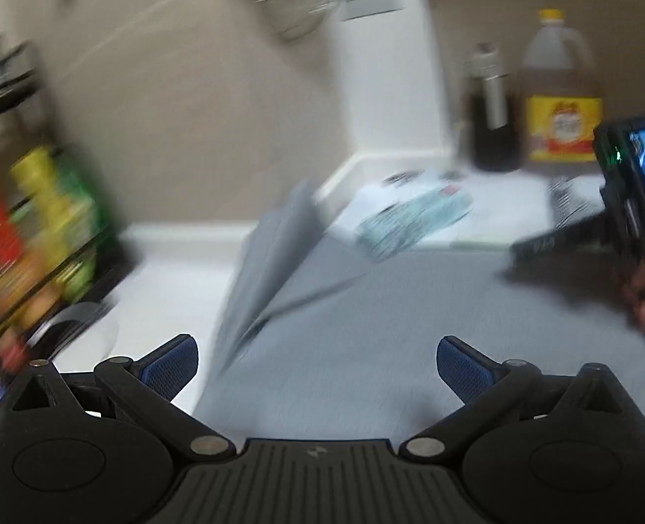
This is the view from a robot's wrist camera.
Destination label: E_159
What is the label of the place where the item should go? The item should go to E_159.
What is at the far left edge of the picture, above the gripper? It is a dark rack holding colourful bottles or packages.
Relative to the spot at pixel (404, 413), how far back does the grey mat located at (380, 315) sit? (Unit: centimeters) 9.6 centimetres.
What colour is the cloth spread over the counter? Grey
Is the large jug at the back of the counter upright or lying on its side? Upright
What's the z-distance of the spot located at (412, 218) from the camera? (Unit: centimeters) 40.3 centimetres.
